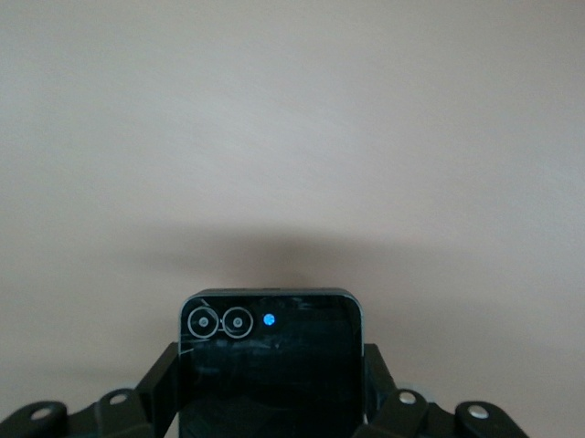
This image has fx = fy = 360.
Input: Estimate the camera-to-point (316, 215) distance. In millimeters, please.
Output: 246
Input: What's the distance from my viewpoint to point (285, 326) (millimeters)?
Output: 137
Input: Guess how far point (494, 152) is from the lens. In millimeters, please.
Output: 246
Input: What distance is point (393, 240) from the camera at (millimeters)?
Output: 251
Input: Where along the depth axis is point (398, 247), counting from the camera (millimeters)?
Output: 251
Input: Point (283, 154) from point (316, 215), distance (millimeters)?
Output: 48
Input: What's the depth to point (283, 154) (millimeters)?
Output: 241
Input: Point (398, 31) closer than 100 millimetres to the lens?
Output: No.
